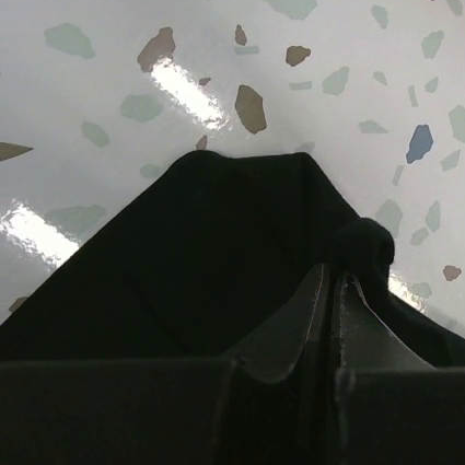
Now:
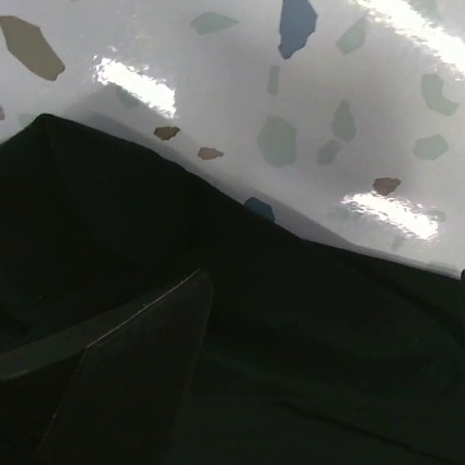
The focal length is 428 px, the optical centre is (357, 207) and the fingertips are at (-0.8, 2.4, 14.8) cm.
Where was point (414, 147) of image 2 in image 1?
out of view
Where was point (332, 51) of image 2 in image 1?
[436, 166]
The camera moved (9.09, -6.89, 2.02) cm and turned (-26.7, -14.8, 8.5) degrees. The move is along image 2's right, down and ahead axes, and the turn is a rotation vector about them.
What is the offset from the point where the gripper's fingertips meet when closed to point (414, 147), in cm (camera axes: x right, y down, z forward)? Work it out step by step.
Match in image 1: out of view, so can't triangulate
Estimated depth: about 17.0 cm
Right of the camera = (x - centre x) * depth / focal length = (414 - 357) * 17.0 / 428 = 2.3 cm
Down from the camera = (y - centre y) * depth / focal length = (147 - 207) * 17.0 / 428 = -2.4 cm
Offset = (right, down, depth) - fingertips = (2.3, -2.4, 17.0) - (-0.8, 2.4, 14.8) = (3.1, -4.8, 2.2) cm
If I closed now, would that point be between the fingertips? no
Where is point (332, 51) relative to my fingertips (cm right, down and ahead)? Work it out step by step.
Match in image 1: (436, 166)
Lens distortion: small
Corrected for the turn = (436, 166) rotated by (26.7, 14.8, -8.5) degrees = (562, -105)
Shift in x = 562 - 332 = 230 px
Pixels from centre = 562 - 357 = 205 px
Depth = (focal length * move right - pixels from centre * move ahead) / shift = (428 * 9.09 - 205 * 2.02) / 230 = (3890.52 - 414.1) / 230 = 3476.42 / 230 = 15.1 cm
Right of the camera = (x - centre x) * depth / focal length = (332 - 357) * 15.1 / 428 = -0.9 cm
Down from the camera = (y - centre y) * depth / focal length = (51 - 207) * 15.1 / 428 = -5.5 cm
Offset = (right, down, depth) - fingertips = (-0.9, -5.5, 15.1) - (-0.8, 2.4, 14.8) = (-0.1, -7.9, 0.3) cm
If I closed now, would that point be between the fingertips? no
